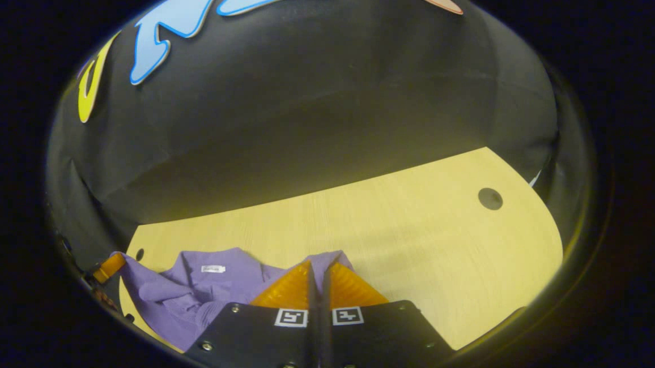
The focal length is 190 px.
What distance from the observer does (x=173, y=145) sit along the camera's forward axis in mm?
225

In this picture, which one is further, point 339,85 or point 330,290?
point 339,85

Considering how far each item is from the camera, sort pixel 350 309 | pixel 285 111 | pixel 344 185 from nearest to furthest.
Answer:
pixel 350 309, pixel 285 111, pixel 344 185

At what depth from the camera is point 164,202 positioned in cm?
31.6

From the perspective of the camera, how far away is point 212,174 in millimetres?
284

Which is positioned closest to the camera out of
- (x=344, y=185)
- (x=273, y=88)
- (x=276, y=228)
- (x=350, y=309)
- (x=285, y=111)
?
(x=350, y=309)

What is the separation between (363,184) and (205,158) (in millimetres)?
289

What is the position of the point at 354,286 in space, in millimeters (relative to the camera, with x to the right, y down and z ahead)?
(18, 72, 96)

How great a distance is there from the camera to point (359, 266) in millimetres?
218

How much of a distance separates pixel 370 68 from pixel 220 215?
42.4 centimetres

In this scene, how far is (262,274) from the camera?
0.217 m

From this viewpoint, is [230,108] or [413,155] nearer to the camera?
[230,108]

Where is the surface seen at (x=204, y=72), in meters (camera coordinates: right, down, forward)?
(-0.159, -0.168, 0.154)

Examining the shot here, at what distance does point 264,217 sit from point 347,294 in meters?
0.271

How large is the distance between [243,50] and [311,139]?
0.179 meters

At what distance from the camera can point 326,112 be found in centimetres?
23.4

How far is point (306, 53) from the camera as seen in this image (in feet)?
0.544

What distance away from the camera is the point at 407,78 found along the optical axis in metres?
0.206

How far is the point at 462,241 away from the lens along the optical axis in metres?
0.199

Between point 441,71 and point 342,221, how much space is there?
329 millimetres

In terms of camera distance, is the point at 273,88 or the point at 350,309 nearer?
the point at 350,309

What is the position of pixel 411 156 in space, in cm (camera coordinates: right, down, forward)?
(16.1, -5.9, 31.9)

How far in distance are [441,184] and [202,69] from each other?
0.435 meters
